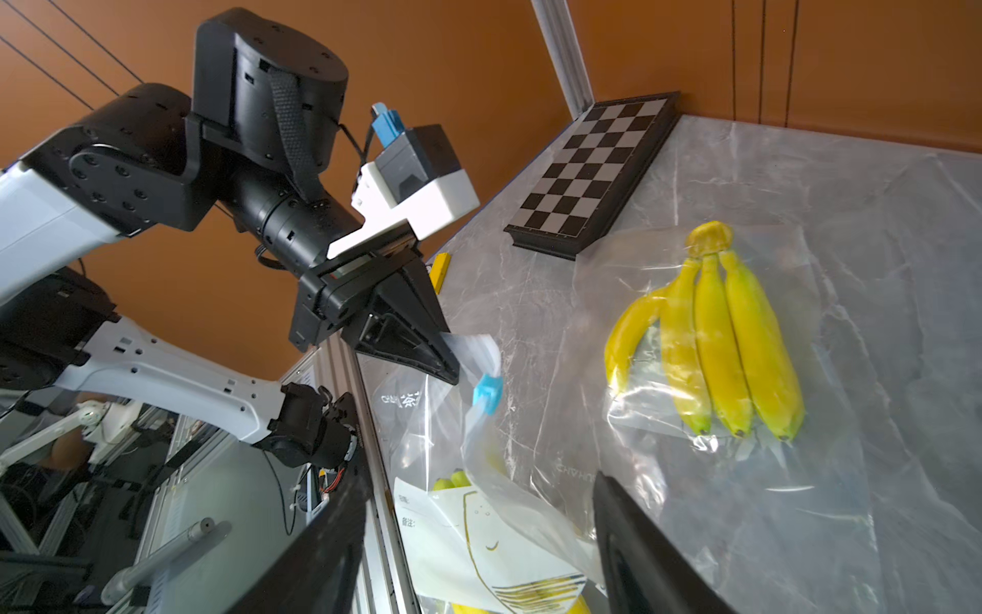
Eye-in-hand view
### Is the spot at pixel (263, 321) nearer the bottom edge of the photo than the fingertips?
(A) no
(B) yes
A

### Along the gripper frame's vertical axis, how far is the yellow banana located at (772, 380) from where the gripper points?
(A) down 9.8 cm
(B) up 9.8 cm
A

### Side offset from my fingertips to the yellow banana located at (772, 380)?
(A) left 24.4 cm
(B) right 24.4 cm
B

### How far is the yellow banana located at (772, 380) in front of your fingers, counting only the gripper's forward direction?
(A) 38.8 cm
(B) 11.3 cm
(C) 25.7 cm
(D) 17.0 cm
D

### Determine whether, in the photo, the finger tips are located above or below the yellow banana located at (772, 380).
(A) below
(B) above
A

